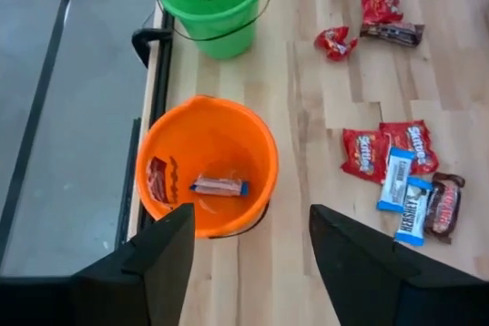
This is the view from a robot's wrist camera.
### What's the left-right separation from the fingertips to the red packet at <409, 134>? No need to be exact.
right by 26 cm

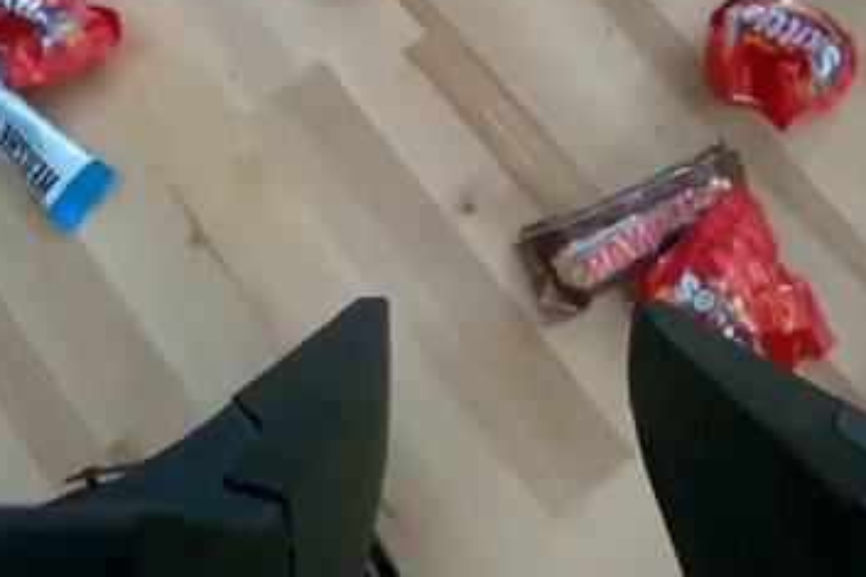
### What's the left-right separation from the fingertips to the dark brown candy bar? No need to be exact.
right by 4 cm

